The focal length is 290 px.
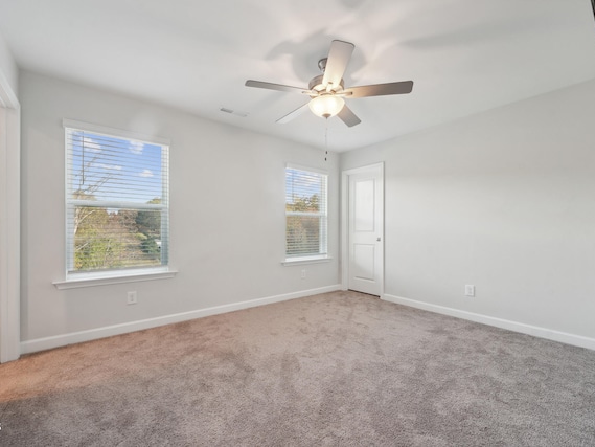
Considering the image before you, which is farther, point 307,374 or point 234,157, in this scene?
point 234,157

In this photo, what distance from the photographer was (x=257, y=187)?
3885 millimetres

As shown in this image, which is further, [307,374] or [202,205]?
[202,205]

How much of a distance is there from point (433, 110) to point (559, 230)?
1.71 metres

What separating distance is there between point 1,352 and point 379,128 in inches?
170

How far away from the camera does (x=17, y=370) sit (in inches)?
85.7

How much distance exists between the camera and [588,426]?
1556 millimetres

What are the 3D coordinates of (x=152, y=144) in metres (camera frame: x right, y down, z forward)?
(-1.57, -0.85, 3.10)

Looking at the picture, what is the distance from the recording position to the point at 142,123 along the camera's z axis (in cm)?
301

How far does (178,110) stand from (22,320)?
2.44 meters

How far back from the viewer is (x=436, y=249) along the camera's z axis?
3.61 m

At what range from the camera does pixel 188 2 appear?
171cm

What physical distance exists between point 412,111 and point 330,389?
2.87 meters

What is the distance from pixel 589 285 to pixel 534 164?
1.21 m

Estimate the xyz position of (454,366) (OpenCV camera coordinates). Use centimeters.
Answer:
(122, 112, 221)

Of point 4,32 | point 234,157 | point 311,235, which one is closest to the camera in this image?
point 4,32

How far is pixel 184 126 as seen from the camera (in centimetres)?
328

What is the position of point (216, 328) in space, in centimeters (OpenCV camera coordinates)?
(-85, 110, 303)

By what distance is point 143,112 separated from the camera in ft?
9.90

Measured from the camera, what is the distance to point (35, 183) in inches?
98.5

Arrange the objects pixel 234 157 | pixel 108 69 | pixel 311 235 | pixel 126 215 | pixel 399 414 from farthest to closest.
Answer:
1. pixel 311 235
2. pixel 234 157
3. pixel 126 215
4. pixel 108 69
5. pixel 399 414

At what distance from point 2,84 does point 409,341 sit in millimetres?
3790
